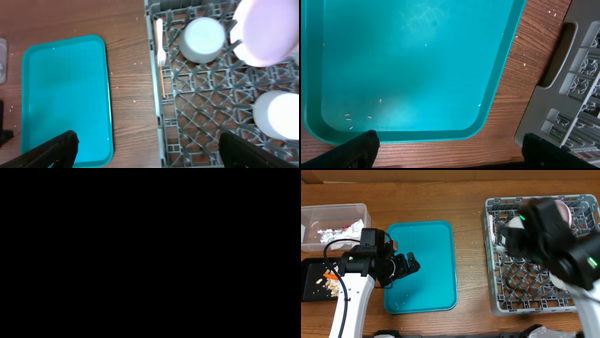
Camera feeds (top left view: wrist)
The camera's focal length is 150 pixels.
The white bowl at <203, 40>: how wide (mm)? Answer: 102
Could you check which is nearer to the camera, the wooden stick at <162, 81> or the white bowl at <203, 40>? Answer: white bowl
